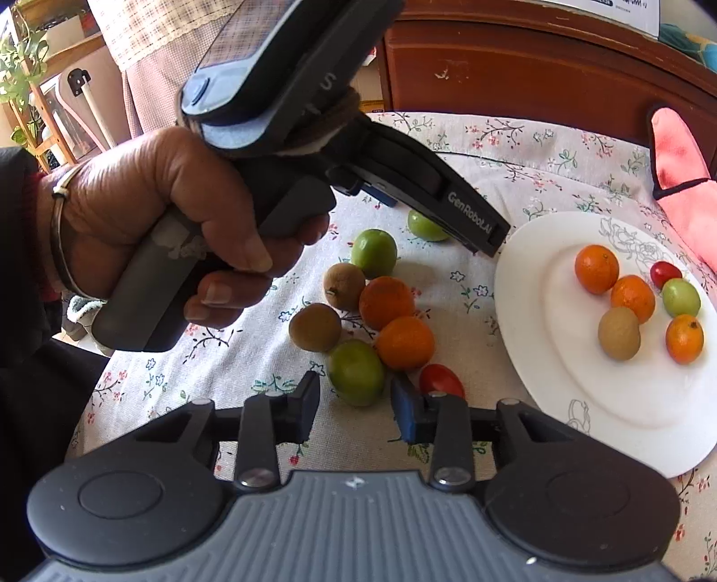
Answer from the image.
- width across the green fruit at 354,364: 2.6cm
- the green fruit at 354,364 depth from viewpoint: 16.0cm
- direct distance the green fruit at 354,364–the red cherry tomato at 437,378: 4.1cm
